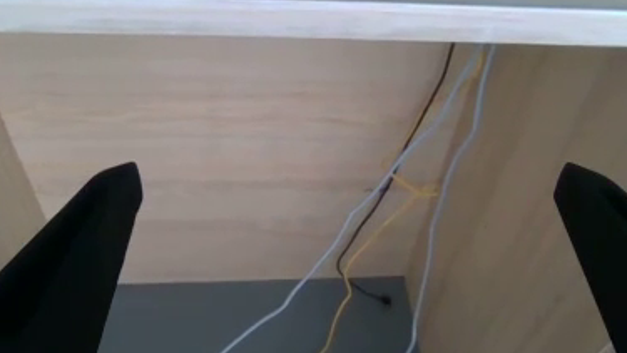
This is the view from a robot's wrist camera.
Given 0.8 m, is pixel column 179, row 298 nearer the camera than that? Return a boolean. False
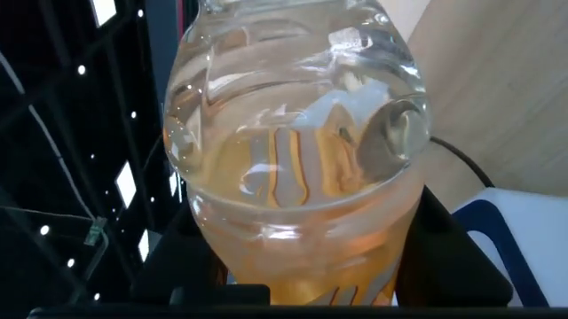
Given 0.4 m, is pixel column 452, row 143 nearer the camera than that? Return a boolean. True
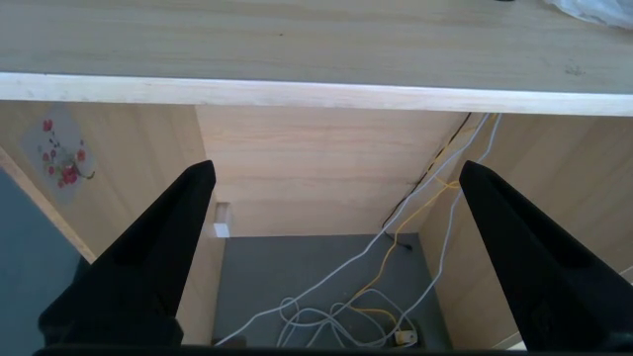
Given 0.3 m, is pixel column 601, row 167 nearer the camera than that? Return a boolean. False
